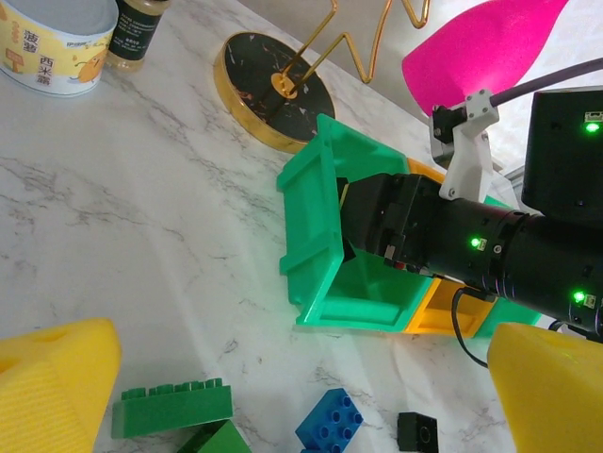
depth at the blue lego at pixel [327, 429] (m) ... 0.273
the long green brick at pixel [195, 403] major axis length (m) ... 0.067
